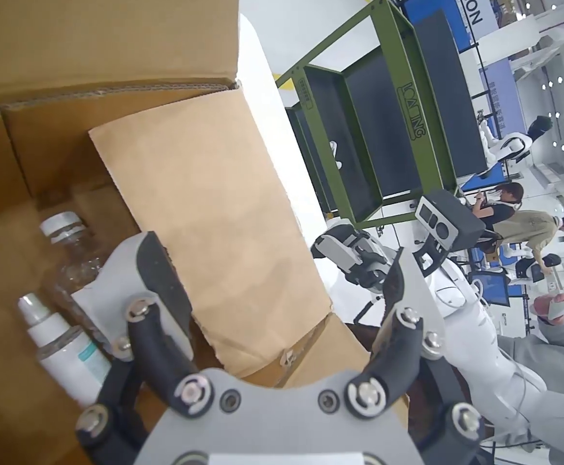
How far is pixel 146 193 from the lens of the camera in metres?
0.167

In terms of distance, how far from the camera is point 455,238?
0.716 feet

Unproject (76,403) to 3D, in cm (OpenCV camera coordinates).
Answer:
(-19.4, 16.1, 19.5)

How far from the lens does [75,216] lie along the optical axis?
0.672ft

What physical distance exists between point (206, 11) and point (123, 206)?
0.208 meters

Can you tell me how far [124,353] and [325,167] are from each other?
93.2 cm

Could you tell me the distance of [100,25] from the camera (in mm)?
108

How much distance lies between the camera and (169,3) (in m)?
0.122

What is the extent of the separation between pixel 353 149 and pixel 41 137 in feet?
3.729

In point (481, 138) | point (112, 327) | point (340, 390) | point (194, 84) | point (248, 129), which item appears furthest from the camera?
point (481, 138)

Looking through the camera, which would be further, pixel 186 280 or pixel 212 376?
pixel 186 280

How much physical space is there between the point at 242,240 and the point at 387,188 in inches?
44.67

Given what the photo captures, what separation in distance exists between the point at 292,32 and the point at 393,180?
1492 mm

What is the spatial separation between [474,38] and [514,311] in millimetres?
4342

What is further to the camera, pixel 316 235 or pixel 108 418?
pixel 316 235

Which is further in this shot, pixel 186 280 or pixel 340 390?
pixel 186 280

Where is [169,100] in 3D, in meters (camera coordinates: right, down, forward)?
(-0.083, -0.097, 0.168)

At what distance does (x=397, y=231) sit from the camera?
2.576 m

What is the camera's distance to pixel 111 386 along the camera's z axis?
6.7 cm

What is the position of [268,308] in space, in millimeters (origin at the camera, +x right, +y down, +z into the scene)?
(-12, 68, 204)

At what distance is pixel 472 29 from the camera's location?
3.236 metres

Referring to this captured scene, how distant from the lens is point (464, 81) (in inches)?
36.27

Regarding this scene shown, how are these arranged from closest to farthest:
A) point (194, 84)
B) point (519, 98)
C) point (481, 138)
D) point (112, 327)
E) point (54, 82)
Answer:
point (112, 327), point (54, 82), point (194, 84), point (481, 138), point (519, 98)
